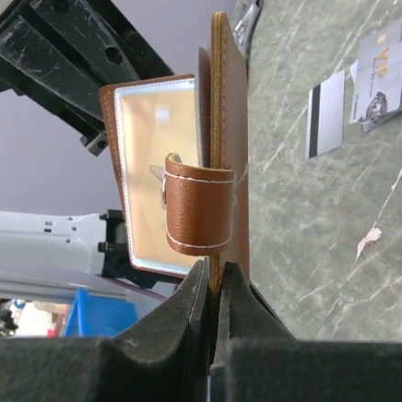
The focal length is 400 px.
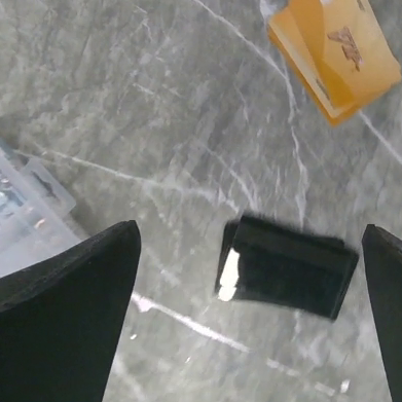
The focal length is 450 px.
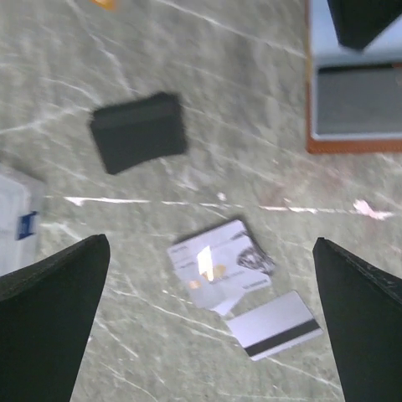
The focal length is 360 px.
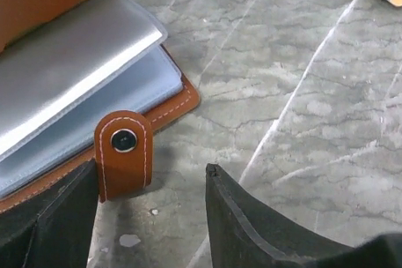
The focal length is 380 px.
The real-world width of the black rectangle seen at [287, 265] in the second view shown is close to six centimetres.
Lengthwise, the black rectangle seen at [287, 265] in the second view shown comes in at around ten centimetres.
